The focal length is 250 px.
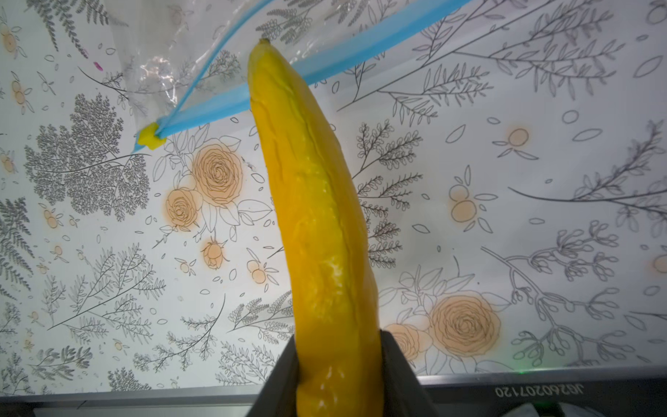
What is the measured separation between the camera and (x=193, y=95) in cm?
16.1

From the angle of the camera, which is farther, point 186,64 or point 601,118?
point 186,64

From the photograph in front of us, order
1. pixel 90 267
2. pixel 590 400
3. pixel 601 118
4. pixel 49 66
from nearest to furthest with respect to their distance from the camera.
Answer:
pixel 601 118
pixel 590 400
pixel 49 66
pixel 90 267

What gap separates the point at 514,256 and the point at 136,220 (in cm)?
26.0

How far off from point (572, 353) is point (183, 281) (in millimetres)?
257

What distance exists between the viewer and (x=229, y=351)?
0.195 m

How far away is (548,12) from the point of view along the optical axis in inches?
4.33

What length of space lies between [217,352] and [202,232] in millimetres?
93

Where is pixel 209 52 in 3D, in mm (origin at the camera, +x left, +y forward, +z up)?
(77, 153, 91)

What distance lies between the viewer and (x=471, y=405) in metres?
0.150

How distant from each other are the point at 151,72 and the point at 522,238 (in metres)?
0.248

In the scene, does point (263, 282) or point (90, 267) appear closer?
point (263, 282)

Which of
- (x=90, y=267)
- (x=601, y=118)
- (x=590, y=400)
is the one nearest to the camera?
(x=601, y=118)

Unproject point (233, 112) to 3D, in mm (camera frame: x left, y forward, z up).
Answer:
(64, 157, 57)

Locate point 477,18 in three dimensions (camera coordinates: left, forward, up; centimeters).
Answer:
(-7.0, 11.7, 8.6)

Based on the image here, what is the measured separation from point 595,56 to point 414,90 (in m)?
0.079

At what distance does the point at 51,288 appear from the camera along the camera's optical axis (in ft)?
0.770

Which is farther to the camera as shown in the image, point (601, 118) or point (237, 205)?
point (237, 205)

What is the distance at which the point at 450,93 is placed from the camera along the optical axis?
0.126 metres

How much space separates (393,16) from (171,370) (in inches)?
11.65

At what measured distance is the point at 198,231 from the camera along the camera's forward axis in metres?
0.181

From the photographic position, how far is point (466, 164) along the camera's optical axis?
13.0 cm

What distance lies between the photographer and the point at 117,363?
233 mm
